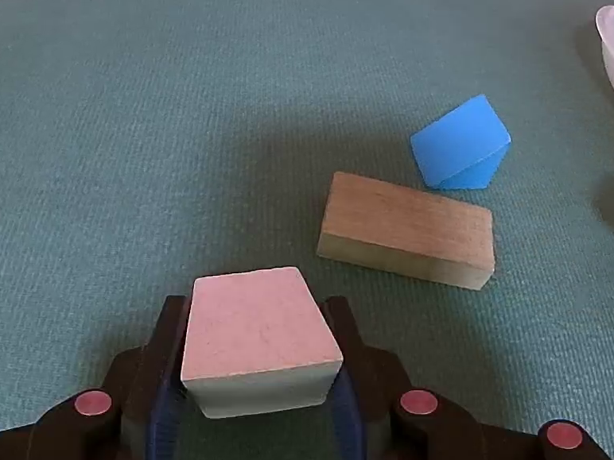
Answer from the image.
[request] Would it be incorrect to say the long wooden block @ (387, 227) sits farther from the lens than the pale wooden block @ (259, 349)?
[reply] No.
[request] If the lens is focused on the pale wooden block @ (259, 349), should I tell the photographer to turn the focus farther or nearer to sharpen the blue block @ (458, 152)?
[reply] Farther.
[request] Imagine looking back at the camera from the far side of the scene. Would the blue block @ (458, 152) be on your right or left compared to the pale wooden block @ (259, 349)?
[reply] Left.
[request] Trimming the image from the top edge downward, which of the pale wooden block @ (259, 349) or the blue block @ (458, 152) stays visible longer?
[reply] The pale wooden block.
[request] If you rotated the image a full 360 degrees, which side of the pale wooden block @ (259, 349) would the long wooden block @ (387, 227) be on, right or left?
[reply] Right.
